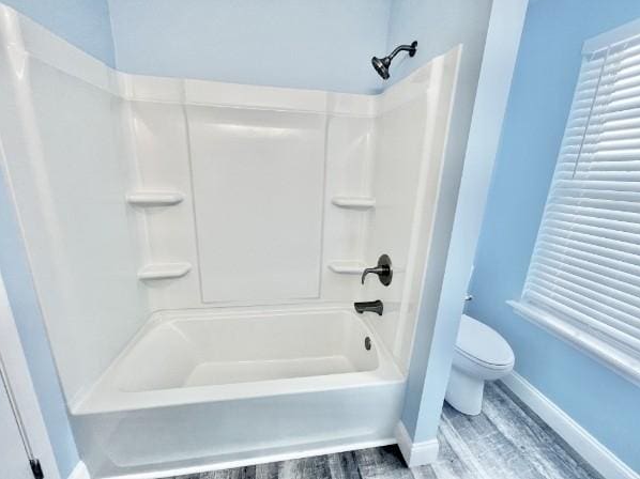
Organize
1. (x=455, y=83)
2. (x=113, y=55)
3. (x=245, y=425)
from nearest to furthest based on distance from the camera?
(x=455, y=83)
(x=245, y=425)
(x=113, y=55)

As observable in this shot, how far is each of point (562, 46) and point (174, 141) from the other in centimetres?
217

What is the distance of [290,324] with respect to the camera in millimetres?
1670

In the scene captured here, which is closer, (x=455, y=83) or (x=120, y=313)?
(x=455, y=83)

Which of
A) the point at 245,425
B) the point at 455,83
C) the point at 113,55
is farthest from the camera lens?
the point at 113,55

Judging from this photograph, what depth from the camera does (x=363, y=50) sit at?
151cm

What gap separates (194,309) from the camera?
5.33 ft

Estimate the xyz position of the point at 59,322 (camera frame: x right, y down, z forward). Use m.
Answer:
(-0.91, 0.29, 0.90)

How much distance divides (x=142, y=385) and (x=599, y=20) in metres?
2.82

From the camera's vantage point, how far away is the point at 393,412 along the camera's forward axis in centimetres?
121

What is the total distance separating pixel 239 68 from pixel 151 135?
60 cm

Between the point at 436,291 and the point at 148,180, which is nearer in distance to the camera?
the point at 436,291

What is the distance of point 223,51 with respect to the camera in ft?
4.56

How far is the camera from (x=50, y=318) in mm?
871

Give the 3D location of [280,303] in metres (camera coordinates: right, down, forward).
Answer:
(-0.26, 0.43, 1.73)

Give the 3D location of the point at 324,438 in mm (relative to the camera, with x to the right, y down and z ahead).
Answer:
(21, 915, 1176)

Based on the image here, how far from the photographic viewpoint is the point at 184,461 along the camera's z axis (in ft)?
3.61

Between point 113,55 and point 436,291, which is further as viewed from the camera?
point 113,55

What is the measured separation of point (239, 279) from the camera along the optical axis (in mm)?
1644

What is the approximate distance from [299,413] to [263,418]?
148mm

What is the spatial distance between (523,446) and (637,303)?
862 millimetres

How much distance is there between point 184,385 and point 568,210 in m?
2.34

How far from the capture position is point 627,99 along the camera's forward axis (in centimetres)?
117
